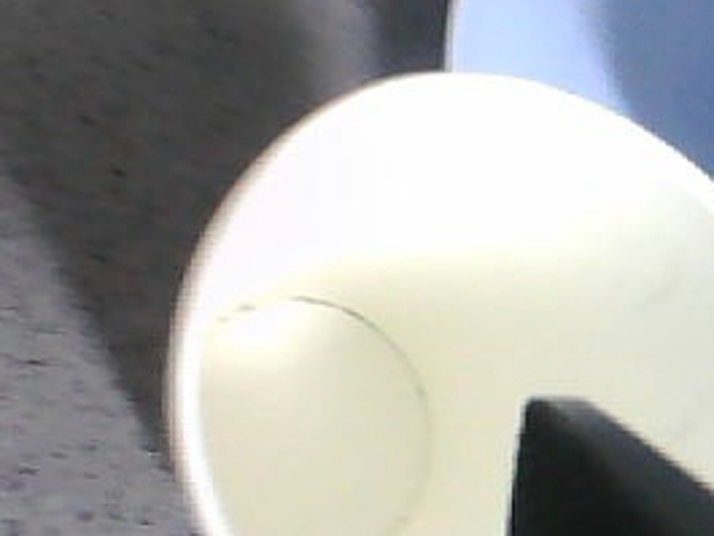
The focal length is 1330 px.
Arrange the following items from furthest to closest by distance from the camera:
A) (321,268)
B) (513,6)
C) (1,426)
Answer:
1. (513,6)
2. (1,426)
3. (321,268)

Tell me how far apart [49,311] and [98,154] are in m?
0.038

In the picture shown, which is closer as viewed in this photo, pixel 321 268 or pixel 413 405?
pixel 321 268

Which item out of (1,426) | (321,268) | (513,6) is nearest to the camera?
(321,268)

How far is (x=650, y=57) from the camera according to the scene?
326 mm

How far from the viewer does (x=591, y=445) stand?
0.368ft

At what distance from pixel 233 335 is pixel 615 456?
7.25 inches

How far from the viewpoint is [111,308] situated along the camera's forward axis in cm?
29.5

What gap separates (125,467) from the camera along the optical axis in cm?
29.1

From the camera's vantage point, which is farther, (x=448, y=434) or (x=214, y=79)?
(x=214, y=79)

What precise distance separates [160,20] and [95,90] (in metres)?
0.023

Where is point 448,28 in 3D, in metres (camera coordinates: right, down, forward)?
(0.020, -0.052, 0.293)

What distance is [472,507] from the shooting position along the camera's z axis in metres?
0.270

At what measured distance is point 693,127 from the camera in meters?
0.325

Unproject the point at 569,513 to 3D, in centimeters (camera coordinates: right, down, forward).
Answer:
(1.6, 1.9, 11.2)

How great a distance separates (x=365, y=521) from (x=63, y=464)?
0.215ft

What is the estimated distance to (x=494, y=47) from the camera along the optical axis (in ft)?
0.990

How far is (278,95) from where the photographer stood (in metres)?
0.312

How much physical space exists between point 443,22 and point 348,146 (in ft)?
0.460

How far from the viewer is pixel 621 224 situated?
0.207m

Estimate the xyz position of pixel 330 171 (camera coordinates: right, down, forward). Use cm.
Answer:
(-0.4, -1.4, 19.9)

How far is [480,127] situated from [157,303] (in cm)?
12.3
